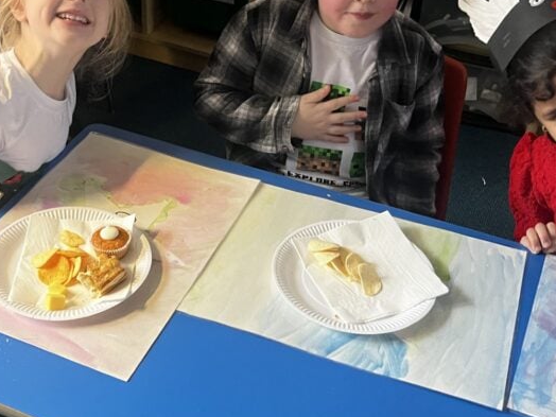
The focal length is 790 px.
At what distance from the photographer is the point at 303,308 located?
1.07 meters

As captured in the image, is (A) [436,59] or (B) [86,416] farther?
(A) [436,59]

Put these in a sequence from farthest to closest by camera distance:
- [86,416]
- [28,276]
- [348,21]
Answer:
[348,21] > [28,276] > [86,416]

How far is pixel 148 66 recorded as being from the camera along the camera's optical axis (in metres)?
2.89

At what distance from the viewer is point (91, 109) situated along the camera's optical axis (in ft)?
8.65

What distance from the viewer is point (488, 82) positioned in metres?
2.60

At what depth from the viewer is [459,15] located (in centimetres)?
250

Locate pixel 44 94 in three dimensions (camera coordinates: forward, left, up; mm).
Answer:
(1210, 362, 176)

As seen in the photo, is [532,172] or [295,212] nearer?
[295,212]

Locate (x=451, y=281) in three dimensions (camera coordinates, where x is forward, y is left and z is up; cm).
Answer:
(115, -25, -10)

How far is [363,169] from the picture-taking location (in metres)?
1.58

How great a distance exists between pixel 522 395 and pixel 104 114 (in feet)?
6.35

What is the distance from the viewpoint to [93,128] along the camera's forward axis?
1395 mm

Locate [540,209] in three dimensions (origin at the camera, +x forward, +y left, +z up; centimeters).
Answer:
(147, -47, 0)

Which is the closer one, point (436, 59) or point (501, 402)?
point (501, 402)

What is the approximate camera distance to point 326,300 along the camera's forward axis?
3.56 ft

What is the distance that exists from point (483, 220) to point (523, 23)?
1.19m

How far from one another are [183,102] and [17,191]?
1.52 meters

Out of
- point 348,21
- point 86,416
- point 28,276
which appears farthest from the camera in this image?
point 348,21

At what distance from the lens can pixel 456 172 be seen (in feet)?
8.26

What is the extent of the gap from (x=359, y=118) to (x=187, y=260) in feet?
1.69

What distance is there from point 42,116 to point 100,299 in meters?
0.34

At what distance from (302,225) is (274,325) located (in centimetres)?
22
